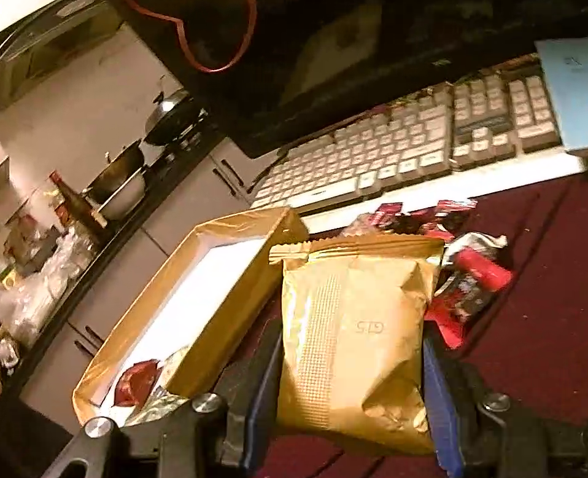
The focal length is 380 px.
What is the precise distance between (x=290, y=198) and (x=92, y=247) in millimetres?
866

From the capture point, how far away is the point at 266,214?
17.15 inches

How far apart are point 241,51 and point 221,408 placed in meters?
0.479

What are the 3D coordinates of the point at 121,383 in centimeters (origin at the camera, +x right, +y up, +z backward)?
(-19.0, -15.2, -35.5)

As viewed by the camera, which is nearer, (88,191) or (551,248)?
(551,248)

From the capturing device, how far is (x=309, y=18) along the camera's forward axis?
38.7 cm

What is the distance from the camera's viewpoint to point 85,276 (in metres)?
0.995

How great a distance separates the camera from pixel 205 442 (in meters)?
0.070

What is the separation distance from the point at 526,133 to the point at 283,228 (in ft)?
0.812

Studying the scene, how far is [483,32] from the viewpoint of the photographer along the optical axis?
1.041ft

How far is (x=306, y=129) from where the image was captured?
52.8 cm

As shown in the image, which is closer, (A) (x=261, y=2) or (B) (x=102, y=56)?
(A) (x=261, y=2)

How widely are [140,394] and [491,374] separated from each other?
33.8 centimetres

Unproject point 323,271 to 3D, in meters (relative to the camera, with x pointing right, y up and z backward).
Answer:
(0.010, -0.011, -0.122)

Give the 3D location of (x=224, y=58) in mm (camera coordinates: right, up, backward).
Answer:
(-103, 247, -476)

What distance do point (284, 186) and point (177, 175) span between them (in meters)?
0.877

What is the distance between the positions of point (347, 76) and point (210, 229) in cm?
28.3

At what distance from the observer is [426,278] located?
115mm

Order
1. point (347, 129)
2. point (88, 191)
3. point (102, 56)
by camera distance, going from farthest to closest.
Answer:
point (102, 56)
point (88, 191)
point (347, 129)

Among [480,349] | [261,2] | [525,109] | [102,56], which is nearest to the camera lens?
[480,349]

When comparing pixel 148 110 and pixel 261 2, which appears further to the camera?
pixel 148 110

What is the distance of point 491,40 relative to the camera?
1.053ft

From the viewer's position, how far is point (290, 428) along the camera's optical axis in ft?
0.321
